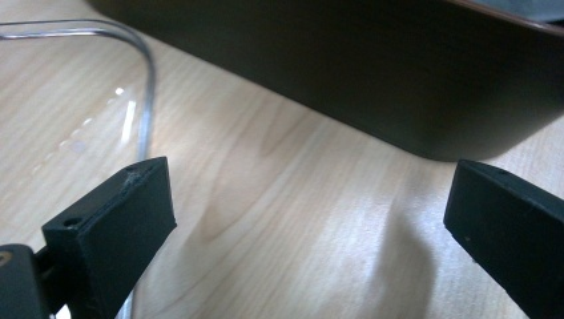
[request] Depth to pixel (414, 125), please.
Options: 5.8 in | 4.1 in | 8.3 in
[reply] 4.1 in
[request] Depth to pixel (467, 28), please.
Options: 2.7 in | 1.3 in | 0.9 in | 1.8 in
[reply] 2.7 in
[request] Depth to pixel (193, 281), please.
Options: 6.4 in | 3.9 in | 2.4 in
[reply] 3.9 in
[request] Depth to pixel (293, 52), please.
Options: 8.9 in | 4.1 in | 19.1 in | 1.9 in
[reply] 4.1 in
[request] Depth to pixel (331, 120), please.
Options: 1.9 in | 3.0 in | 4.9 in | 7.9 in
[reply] 4.9 in
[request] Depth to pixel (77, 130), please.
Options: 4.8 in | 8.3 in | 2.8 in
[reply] 4.8 in
